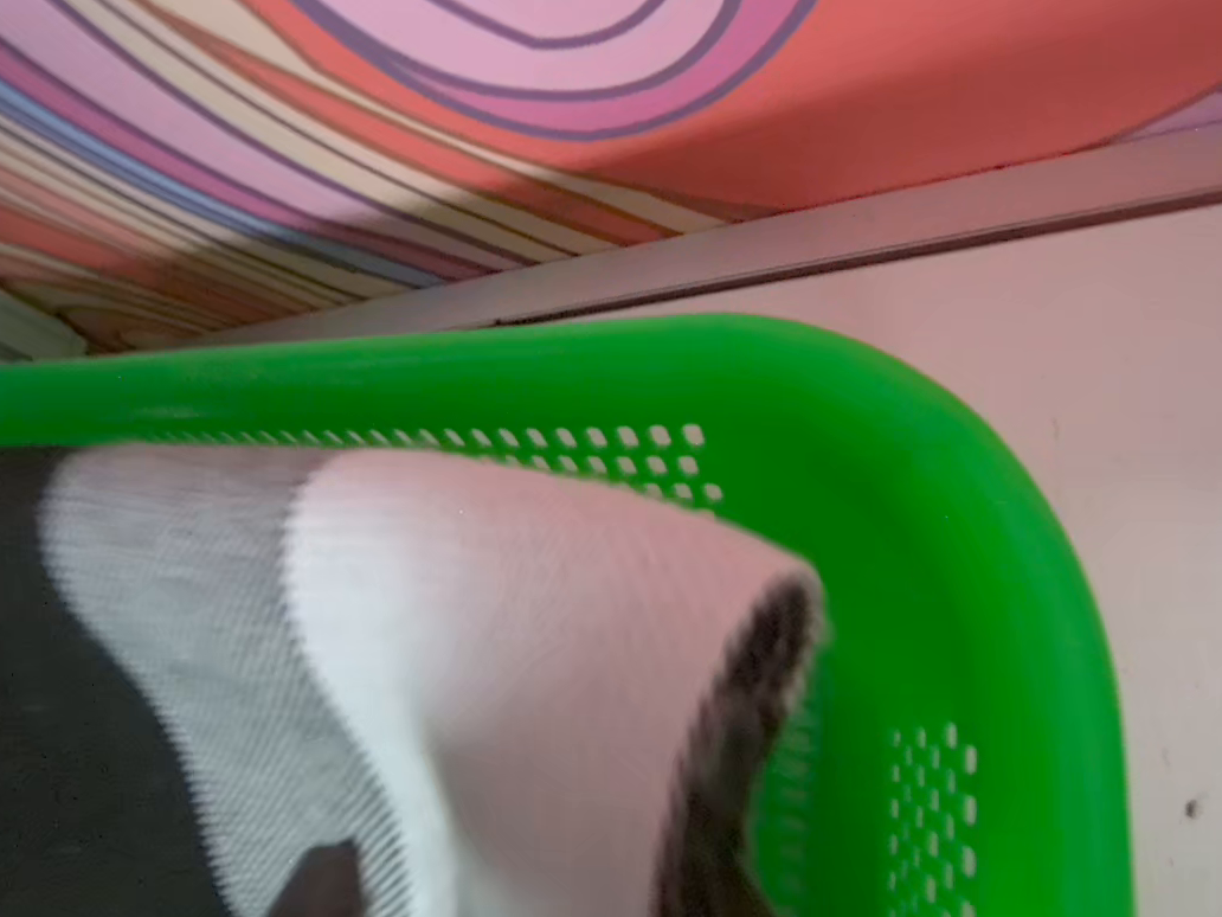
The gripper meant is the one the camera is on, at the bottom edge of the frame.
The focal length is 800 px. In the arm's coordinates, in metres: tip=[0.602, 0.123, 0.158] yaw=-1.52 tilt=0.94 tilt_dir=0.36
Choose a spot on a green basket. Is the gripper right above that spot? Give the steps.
Green basket: pixel (939, 813)
Spot straight below the gripper: (735, 852)
Error right in the picture ≈ 0.048 m
Error up in the picture ≈ 0.009 m
Picture right, in the arm's axes = (cos(yaw), sin(yaw)) = (cos(-1.52), sin(-1.52)) = (0.051, -0.999)
Picture up, in the arm's axes = (-sin(yaw), cos(yaw)) = (0.999, 0.051)
Move = error right * picture right + error up * picture up = 0.048 * (0.051, -0.999) + 0.009 * (0.999, 0.051) = (0.011, -0.047) m
Goal = tip + move = (0.602, 0.123) + (0.011, -0.047) = (0.613, 0.076) m
Length of the move = sqrt(0.011^2 + (-0.047)^2) = 0.048 m
Lined up (within 0.02 m)? 0.048 >= 0.02, so no
